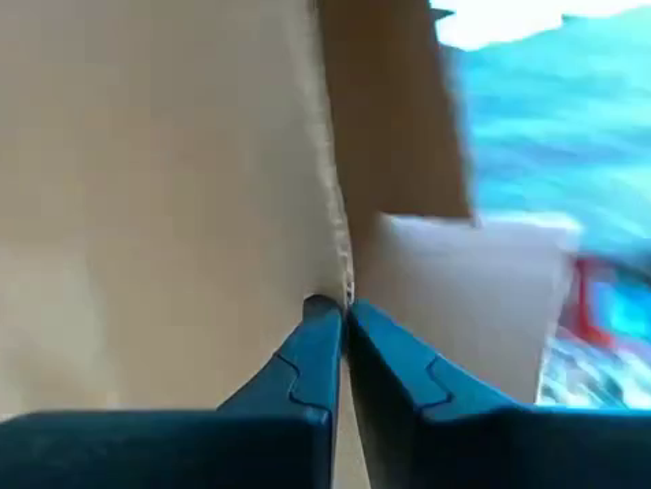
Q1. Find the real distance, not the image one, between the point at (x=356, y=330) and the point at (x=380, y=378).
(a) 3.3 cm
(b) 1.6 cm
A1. b

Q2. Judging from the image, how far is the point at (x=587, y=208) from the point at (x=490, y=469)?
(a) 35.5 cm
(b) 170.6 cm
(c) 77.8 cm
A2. b

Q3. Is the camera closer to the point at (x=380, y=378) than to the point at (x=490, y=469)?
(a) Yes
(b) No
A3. b

